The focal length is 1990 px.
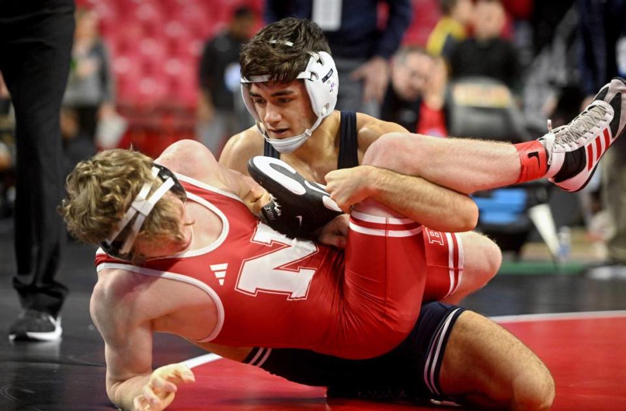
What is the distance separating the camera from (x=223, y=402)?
6.04 m

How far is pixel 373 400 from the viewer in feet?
20.4

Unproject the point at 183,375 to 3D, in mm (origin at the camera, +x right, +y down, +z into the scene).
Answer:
(-327, 429, 5031)

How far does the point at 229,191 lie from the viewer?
6086 millimetres

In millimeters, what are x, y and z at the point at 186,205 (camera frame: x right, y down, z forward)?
(-362, 0, 5691)

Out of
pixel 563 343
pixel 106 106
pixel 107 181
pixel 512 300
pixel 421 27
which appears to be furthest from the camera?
pixel 421 27

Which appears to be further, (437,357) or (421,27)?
(421,27)

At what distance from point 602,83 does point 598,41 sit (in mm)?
355

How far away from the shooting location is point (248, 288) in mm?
5617

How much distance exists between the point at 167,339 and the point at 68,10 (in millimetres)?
1470

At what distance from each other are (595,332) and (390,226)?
11.1ft

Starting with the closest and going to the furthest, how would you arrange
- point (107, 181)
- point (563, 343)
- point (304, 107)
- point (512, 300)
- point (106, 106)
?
point (107, 181) < point (304, 107) < point (563, 343) < point (512, 300) < point (106, 106)

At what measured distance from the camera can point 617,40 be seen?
44.3 feet

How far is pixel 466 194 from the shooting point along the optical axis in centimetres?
589

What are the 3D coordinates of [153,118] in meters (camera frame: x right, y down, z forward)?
(-1.82, -0.99, 22.75)

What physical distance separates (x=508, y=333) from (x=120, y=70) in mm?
18590

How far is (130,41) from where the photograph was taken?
24.5 meters

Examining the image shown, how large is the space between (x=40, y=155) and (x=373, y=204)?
2820 mm

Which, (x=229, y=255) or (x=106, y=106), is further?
(x=106, y=106)

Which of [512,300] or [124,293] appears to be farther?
[512,300]

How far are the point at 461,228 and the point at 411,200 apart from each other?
0.24 m

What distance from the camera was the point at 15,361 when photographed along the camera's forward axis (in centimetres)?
718

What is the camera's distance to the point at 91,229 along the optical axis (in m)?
5.31
